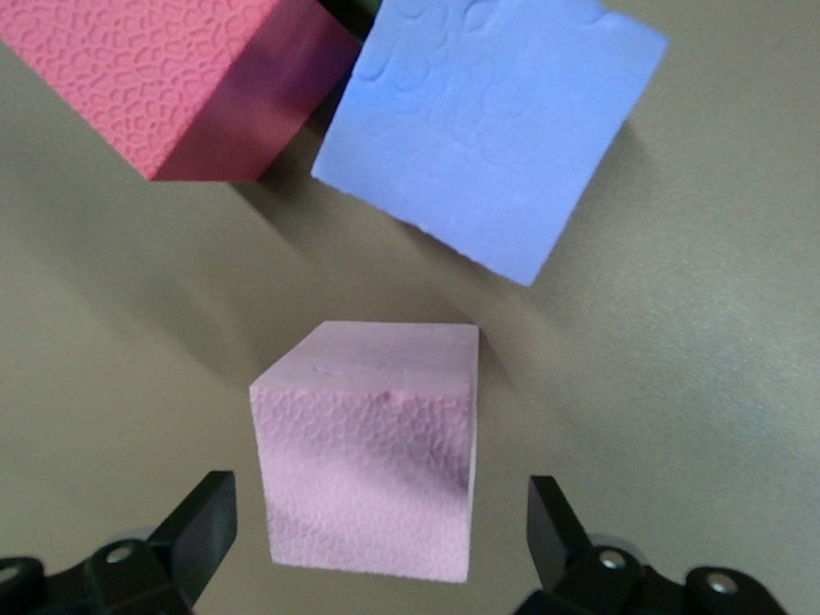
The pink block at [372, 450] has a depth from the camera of thirteen centimetres.
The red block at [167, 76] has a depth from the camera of twelve centimetres.
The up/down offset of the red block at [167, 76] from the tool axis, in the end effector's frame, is twelve centimetres up.
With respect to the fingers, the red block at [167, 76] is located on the left.
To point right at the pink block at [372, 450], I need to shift zero centimetres left and three centimetres up.
